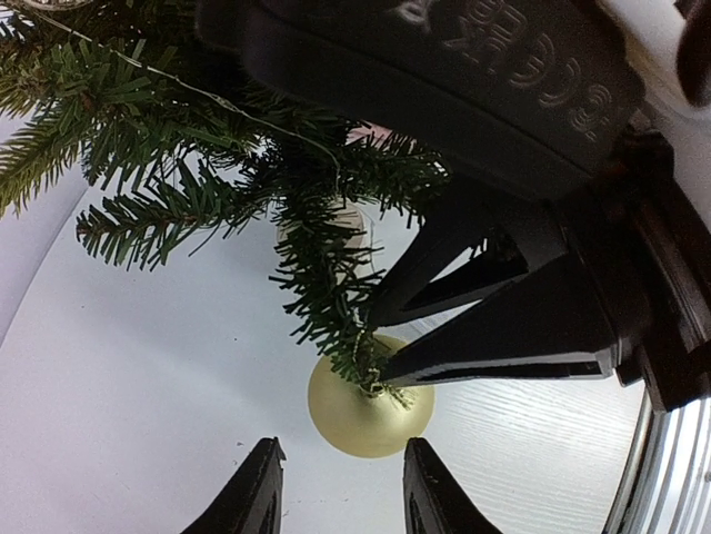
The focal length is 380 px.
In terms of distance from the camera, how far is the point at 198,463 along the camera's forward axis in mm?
287

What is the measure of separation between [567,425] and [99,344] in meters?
0.47

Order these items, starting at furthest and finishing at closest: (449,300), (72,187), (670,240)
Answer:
1. (72,187)
2. (449,300)
3. (670,240)

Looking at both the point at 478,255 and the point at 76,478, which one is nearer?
the point at 478,255

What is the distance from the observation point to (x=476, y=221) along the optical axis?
0.10 meters

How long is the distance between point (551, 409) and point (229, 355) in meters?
0.29

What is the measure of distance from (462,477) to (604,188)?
273mm

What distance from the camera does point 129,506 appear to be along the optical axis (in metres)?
0.27

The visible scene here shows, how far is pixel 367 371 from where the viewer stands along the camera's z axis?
0.411 ft

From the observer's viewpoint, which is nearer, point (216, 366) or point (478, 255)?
point (478, 255)

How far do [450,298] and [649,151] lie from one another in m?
0.08

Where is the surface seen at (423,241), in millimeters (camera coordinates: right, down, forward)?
(24, -6, 113)

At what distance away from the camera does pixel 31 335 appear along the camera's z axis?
356 millimetres

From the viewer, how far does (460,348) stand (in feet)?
0.30

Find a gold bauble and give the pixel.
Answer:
(372, 421)

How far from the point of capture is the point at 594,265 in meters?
0.07

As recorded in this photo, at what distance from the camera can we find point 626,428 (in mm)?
256

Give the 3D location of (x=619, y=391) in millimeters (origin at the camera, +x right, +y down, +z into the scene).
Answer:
(252, 119, 271)
